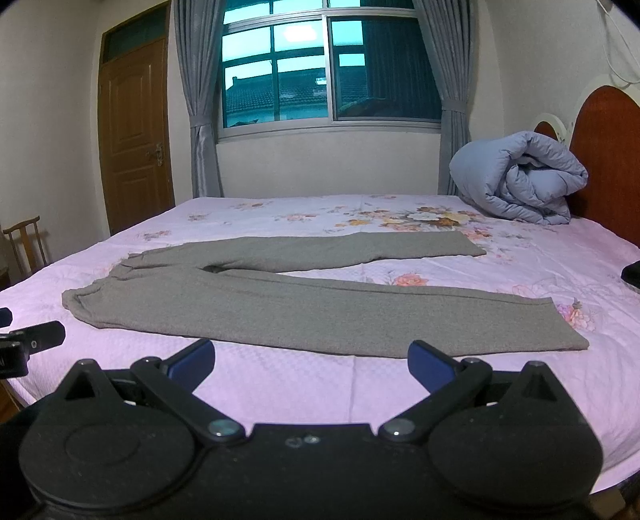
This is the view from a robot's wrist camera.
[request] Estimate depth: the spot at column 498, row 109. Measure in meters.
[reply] Roughly 1.564 m from the viewpoint.
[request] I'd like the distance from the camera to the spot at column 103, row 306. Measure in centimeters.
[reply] Depth: 43.8 cm.
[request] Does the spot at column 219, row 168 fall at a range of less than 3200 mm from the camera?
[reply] Yes.
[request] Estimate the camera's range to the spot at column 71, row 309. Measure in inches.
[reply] Its depth is about 16.5 in.
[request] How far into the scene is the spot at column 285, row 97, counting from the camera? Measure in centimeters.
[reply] About 185.8 cm from the camera.
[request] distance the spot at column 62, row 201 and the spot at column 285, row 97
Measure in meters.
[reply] Somewhere around 1.984 m.
